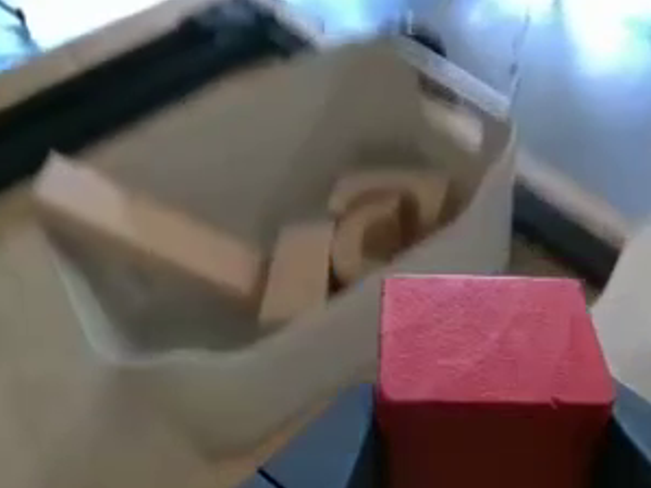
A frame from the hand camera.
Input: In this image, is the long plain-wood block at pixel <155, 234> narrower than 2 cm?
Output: no
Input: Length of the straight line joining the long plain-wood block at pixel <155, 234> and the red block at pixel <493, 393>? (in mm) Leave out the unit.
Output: 287
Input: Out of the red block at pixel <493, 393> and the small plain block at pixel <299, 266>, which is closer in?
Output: red block
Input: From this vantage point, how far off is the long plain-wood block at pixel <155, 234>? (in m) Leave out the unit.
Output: 0.337
